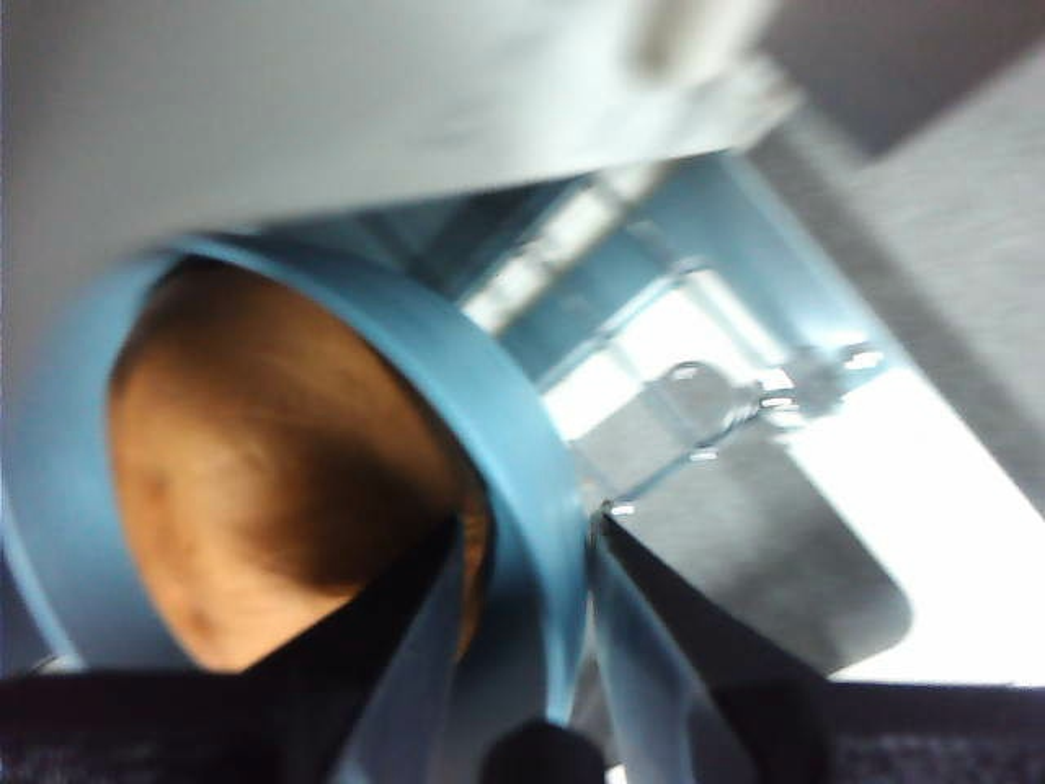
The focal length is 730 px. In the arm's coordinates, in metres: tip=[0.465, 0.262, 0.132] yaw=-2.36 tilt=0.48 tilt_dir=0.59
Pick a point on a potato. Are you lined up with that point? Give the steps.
Potato: pixel (280, 476)
Where the gripper would land: (534, 532)
Gap right in the picture: about -0.033 m
Gap up in the picture: about 0.013 m
Picture right, in the arm's axes = (cos(yaw), sin(yaw)) = (cos(-2.36), sin(-2.36)) = (-0.710, -0.704)
Picture up, in the arm's axes = (-sin(yaw), cos(yaw)) = (0.704, -0.710)
Move = gap right * picture right + gap up * picture up = -0.033 * (-0.710, -0.704) + 0.013 * (0.704, -0.710) = (0.033, 0.014) m
Goal = tip + move = (0.465, 0.262) + (0.033, 0.014) = (0.498, 0.276) m
Length of the move = sqrt(0.033^2 + 0.014^2) = 0.036 m
Lined up (within 0.02 m)? 0.036 >= 0.02, so no
